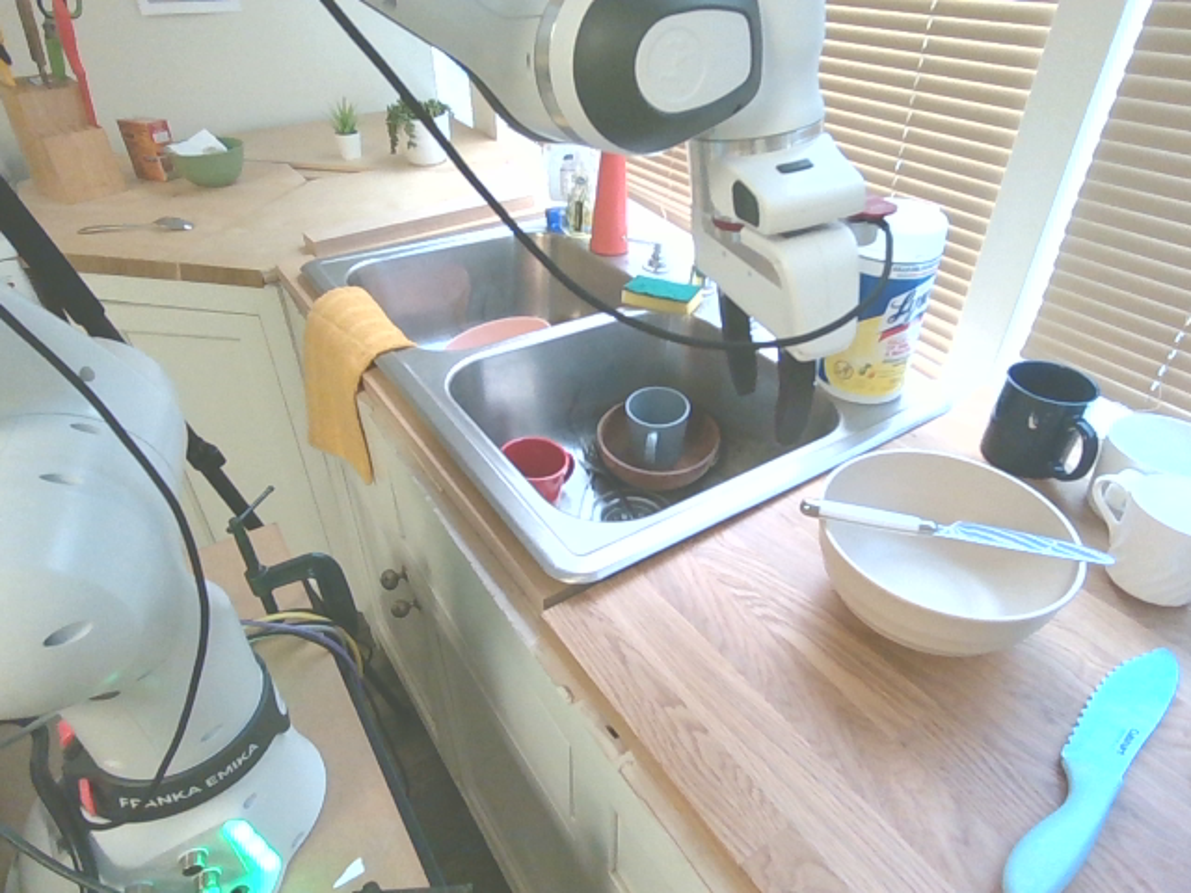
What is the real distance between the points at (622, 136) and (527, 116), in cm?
9.5
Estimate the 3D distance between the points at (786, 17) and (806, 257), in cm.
13.0
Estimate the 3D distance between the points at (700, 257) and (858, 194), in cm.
18.6
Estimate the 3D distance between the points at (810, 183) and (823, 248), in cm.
3.8
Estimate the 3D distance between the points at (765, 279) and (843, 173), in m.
0.08
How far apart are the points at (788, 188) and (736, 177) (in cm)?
3.6
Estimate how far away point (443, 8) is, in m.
0.42
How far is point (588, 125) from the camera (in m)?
0.40
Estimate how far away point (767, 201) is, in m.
0.42
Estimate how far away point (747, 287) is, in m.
0.51
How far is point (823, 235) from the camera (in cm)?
42.8
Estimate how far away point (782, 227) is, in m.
0.42
